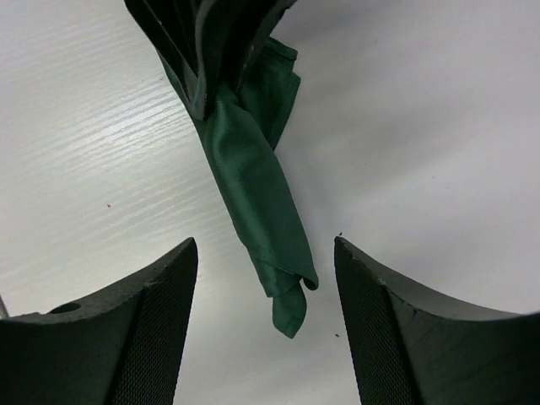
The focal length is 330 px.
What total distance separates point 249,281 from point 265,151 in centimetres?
9.3

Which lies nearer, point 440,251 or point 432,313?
point 432,313

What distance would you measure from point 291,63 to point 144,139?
117mm

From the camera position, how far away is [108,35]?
0.229 meters

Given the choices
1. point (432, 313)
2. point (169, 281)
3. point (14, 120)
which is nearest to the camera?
point (432, 313)

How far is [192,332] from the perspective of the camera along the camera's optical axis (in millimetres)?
233

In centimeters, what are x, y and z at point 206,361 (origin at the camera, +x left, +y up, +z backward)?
(4.4, -11.3, -23.4)

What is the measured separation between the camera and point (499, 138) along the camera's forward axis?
24.5cm

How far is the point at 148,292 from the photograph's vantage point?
0.308 feet

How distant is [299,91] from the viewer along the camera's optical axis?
23.7 cm

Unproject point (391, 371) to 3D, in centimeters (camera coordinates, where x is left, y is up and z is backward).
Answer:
(-3.1, -4.3, -8.4)

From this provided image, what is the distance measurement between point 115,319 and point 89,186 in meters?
0.183

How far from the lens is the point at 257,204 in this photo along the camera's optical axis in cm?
19.8

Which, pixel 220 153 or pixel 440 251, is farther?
pixel 440 251

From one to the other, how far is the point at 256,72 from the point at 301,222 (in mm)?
111

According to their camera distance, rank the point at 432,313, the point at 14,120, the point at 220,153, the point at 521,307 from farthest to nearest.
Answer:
the point at 521,307 > the point at 14,120 > the point at 220,153 > the point at 432,313

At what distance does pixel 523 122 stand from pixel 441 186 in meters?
0.080

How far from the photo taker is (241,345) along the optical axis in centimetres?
23.5

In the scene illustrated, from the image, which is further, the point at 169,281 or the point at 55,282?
the point at 55,282

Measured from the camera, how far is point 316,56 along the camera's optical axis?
237 mm

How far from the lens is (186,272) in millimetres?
132

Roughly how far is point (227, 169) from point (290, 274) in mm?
74

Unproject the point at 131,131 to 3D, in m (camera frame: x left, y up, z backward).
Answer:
(0.096, 0.051, -0.231)
